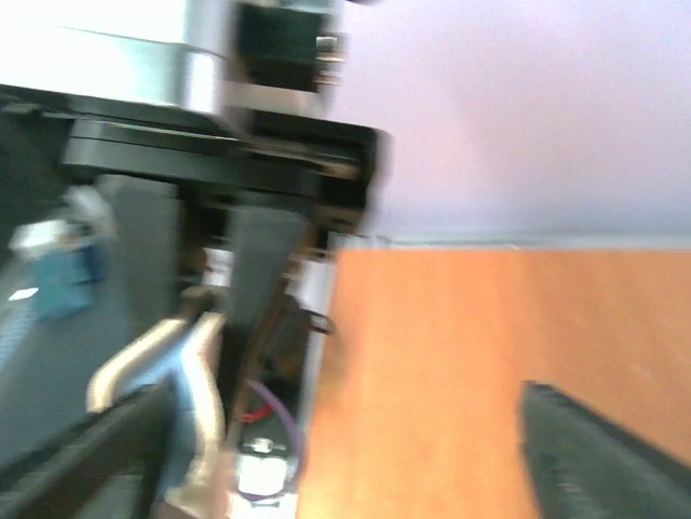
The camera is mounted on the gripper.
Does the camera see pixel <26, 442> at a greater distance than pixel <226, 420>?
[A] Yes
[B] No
[A] Yes

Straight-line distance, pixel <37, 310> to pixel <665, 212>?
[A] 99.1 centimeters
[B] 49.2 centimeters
[A] 99.1 centimeters

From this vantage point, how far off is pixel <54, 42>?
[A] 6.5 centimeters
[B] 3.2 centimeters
[A] 6.5 centimeters

